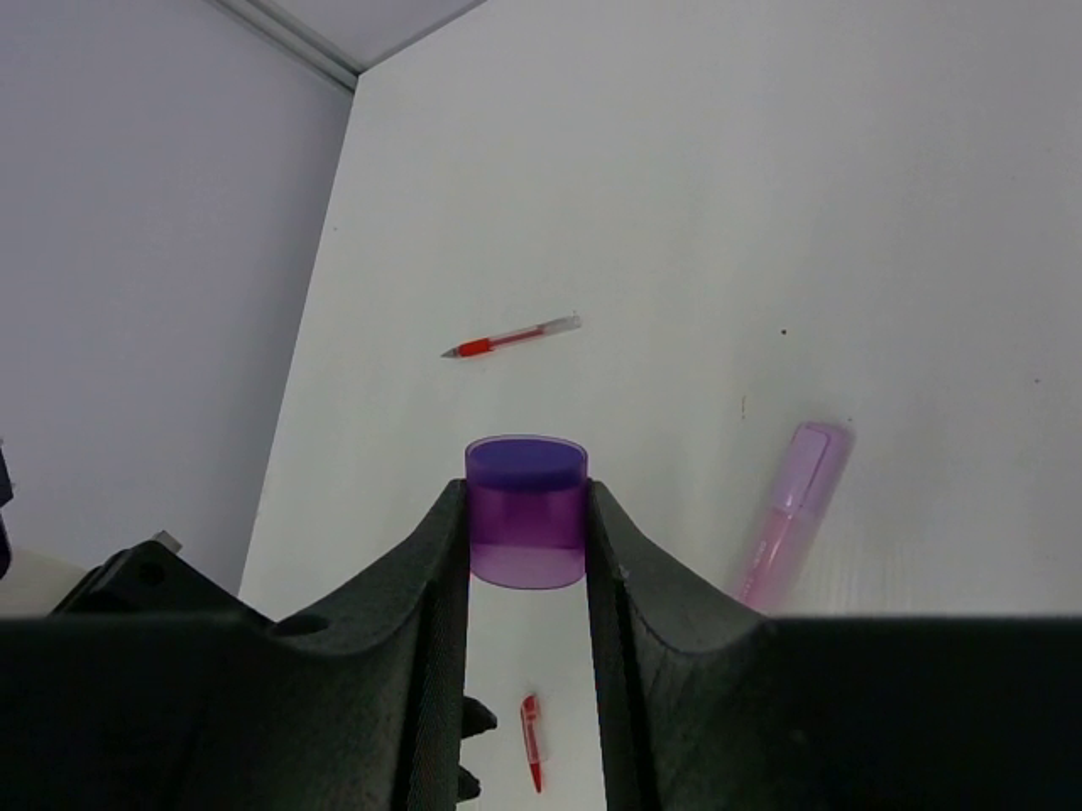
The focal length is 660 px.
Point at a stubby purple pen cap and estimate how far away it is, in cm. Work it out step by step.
Location: (820, 446)
Edges: (793, 514), (829, 425)
Apparent size = sqrt((829 - 793)**2 + (514 - 425)**2) = 96 px
Actual size ~ 4.5 cm
Depth = focal length * actual size / apparent size = 660 * 4.5 / 96 = 30.9 cm
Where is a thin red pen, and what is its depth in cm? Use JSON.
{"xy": [475, 347], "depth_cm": 50.7}
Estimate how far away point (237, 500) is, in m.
0.728
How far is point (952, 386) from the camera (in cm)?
29.1
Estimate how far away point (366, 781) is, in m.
0.060
